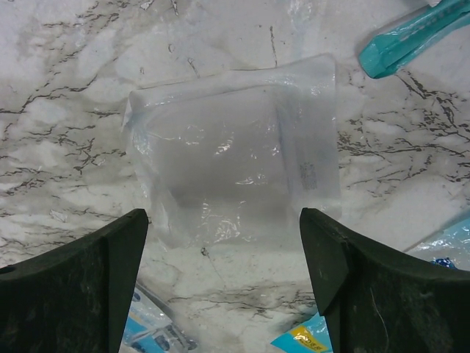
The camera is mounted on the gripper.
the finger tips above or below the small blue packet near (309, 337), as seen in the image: above
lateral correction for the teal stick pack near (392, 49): right 3.0 inches
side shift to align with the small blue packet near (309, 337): right 2.4 inches
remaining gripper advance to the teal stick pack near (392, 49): 1.6 inches
